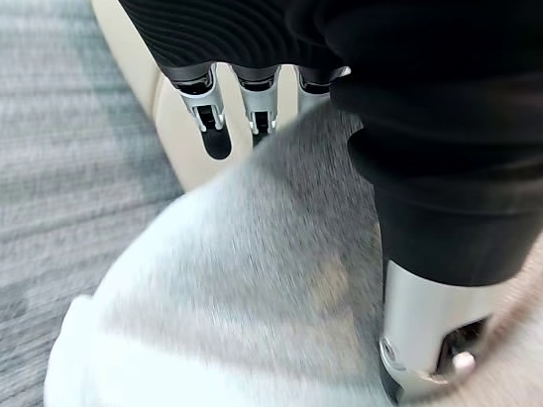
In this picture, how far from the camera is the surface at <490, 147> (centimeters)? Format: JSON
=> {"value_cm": 4.7}
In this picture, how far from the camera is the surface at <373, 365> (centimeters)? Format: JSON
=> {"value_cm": 8.6}
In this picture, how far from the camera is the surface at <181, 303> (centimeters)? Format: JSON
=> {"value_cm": 10.5}
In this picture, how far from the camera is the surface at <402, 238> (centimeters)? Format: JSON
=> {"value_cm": 6.2}
